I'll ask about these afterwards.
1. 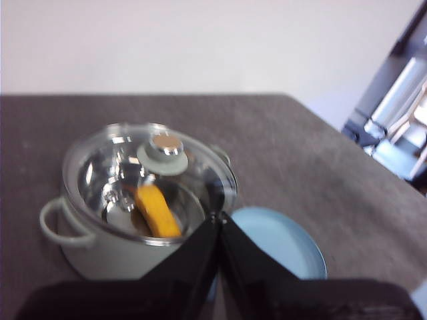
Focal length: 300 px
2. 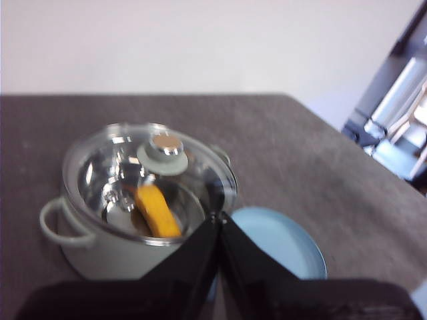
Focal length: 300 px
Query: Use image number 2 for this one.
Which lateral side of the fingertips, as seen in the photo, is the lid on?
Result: Left.
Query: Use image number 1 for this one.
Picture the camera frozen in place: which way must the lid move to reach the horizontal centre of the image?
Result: Right.
